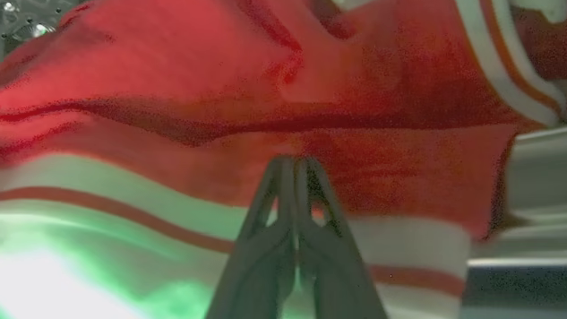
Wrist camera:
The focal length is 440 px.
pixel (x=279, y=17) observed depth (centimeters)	10.5
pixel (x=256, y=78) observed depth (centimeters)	10.6
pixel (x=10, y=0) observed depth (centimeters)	20.6
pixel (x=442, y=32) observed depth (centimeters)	11.9
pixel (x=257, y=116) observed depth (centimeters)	10.9
